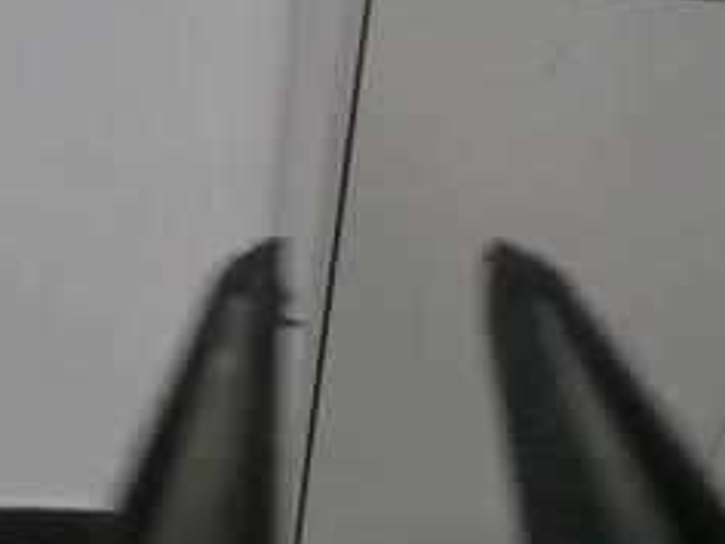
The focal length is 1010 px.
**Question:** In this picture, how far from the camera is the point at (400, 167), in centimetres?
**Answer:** Roughly 34.0 centimetres.

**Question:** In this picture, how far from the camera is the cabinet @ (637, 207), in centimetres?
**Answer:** Roughly 36.5 centimetres.

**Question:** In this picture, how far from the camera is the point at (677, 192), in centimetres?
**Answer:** Roughly 36.3 centimetres.

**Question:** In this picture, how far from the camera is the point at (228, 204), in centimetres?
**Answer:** Roughly 58.1 centimetres.

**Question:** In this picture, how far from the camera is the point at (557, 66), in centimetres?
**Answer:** Roughly 32.7 centimetres.

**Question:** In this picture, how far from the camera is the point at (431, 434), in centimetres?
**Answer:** Roughly 42.4 centimetres.

